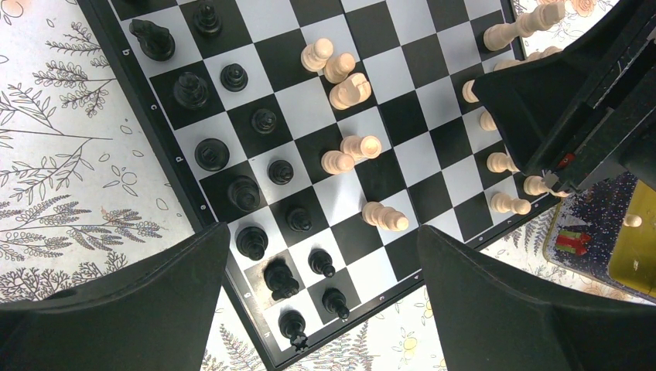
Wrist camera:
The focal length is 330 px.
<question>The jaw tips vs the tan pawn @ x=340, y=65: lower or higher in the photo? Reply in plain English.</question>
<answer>In the photo, the jaw tips appear lower than the tan pawn @ x=340, y=65.</answer>
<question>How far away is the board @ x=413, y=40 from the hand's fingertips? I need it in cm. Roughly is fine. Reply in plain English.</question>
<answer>Measured from the fingertips, the board @ x=413, y=40 is 16 centimeters away.</answer>
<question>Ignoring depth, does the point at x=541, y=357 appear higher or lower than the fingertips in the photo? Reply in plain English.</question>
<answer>The point at x=541, y=357 is lower in the photo.</answer>
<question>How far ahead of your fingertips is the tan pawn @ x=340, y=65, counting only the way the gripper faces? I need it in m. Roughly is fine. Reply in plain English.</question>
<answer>Looking down the gripper's axis, the fingertips are behind the tan pawn @ x=340, y=65 by 0.10 meters.</answer>
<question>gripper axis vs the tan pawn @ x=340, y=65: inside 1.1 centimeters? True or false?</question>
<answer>false</answer>
